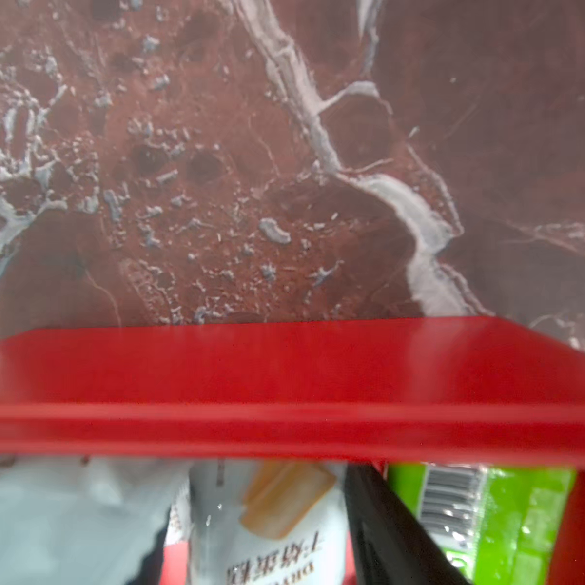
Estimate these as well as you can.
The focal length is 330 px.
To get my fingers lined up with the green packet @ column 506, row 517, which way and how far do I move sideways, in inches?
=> 2.6 inches to the right
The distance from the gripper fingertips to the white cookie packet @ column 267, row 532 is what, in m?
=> 0.014 meters
